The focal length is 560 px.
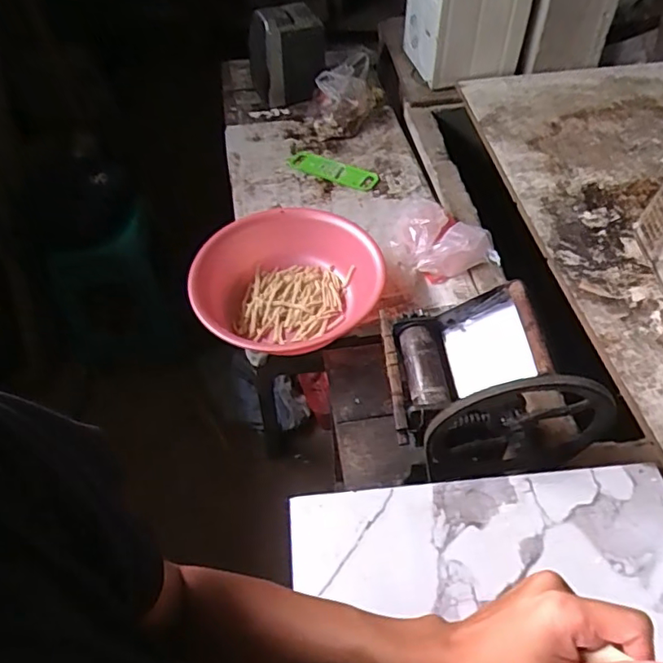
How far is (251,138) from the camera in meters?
1.716

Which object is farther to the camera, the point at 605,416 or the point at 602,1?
the point at 602,1

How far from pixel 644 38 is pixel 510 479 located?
6.842 ft

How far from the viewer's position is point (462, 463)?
0.886m

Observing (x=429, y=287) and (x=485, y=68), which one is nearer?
(x=429, y=287)

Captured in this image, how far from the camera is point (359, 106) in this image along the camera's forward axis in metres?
1.745

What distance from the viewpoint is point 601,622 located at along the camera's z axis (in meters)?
0.305

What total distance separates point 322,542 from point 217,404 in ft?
3.681

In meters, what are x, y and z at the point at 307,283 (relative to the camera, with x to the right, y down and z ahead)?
(-0.056, -0.113, 1.298)

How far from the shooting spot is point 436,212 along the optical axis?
1395 mm

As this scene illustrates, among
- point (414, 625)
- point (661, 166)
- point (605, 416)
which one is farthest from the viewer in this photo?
point (661, 166)

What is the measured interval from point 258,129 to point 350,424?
3.553 feet

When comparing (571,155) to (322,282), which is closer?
(322,282)

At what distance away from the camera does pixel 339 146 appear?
1709 mm

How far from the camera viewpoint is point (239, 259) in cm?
132.9

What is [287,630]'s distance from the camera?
1.280 ft

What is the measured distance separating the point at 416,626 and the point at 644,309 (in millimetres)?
1064

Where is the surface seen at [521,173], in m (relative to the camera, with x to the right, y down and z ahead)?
(0.523, -0.434, 1.537)

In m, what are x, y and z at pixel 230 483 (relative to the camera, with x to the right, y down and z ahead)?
(-0.306, 0.458, 1.683)

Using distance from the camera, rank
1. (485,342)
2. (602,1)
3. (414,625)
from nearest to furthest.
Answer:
(414,625) < (485,342) < (602,1)

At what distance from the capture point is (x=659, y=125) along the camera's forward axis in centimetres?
166.2

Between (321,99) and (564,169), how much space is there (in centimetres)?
75.4

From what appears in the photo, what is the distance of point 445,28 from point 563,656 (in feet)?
6.089
